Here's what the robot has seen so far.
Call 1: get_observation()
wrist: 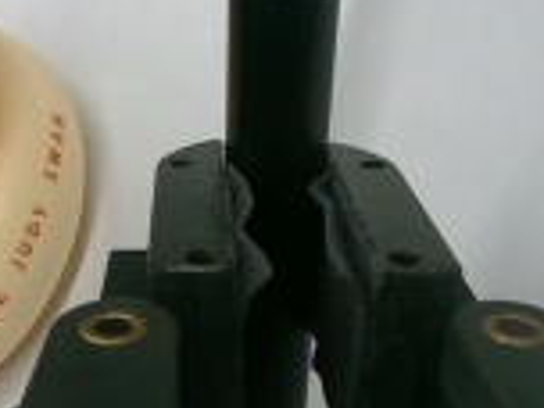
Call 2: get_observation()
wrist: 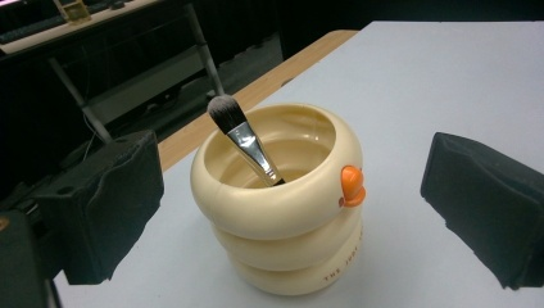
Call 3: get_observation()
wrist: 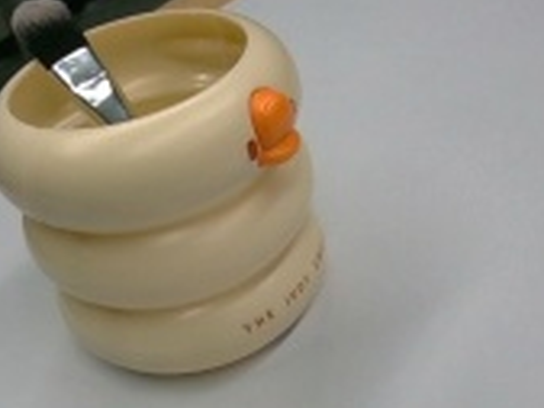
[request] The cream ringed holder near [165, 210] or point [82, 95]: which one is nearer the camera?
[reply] The cream ringed holder near [165, 210].
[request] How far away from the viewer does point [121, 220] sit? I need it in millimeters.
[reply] 196 mm.
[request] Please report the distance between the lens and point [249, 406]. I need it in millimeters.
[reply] 227 mm.
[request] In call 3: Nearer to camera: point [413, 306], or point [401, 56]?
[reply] Point [413, 306].
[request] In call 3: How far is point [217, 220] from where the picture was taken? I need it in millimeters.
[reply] 207 mm.
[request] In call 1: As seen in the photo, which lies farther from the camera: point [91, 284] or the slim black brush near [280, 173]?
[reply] Point [91, 284].
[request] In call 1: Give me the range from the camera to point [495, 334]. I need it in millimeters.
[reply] 76 mm.
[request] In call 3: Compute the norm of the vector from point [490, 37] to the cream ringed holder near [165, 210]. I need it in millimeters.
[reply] 283 mm.
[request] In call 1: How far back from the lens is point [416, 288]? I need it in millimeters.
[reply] 80 mm.
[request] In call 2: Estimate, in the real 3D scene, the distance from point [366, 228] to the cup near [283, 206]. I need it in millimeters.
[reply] 113 mm.
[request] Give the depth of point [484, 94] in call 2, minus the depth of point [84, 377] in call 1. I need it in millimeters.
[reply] 249 mm.
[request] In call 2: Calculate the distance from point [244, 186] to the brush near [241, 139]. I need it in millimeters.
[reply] 45 mm.
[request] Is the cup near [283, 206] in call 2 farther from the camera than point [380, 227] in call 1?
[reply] Yep.
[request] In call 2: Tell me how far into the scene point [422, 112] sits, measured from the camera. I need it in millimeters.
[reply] 316 mm.
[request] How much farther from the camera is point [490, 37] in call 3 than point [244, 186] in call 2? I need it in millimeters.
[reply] 202 mm.
